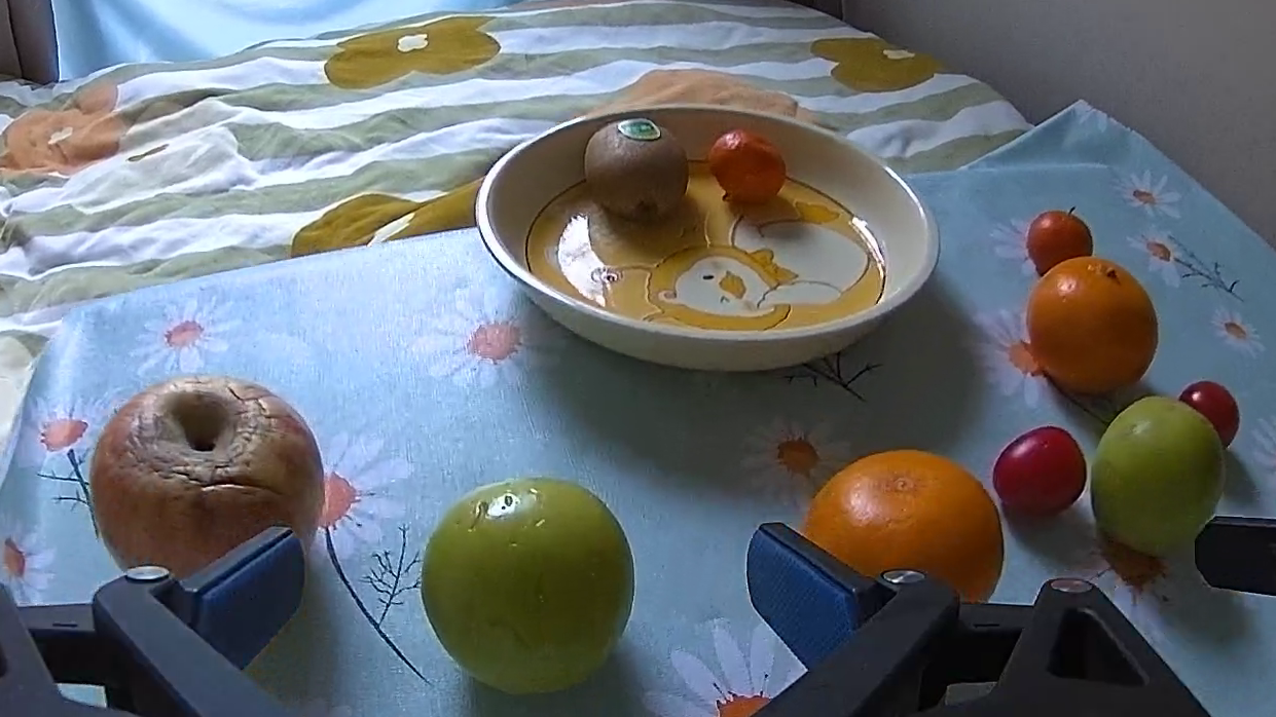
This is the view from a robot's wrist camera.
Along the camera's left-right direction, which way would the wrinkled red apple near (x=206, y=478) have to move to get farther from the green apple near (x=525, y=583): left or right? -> left
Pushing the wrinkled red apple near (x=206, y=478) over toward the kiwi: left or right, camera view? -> right
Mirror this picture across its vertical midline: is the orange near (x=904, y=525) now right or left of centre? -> left
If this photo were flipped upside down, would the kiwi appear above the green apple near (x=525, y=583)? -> no
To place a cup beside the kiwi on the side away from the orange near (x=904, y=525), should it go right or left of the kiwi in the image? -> left
